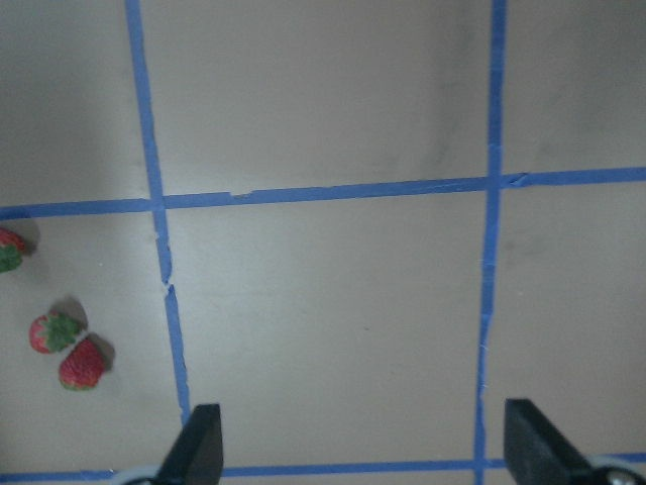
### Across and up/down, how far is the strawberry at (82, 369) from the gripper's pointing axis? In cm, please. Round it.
left by 20cm, down by 6cm

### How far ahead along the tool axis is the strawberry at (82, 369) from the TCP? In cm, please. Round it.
19cm

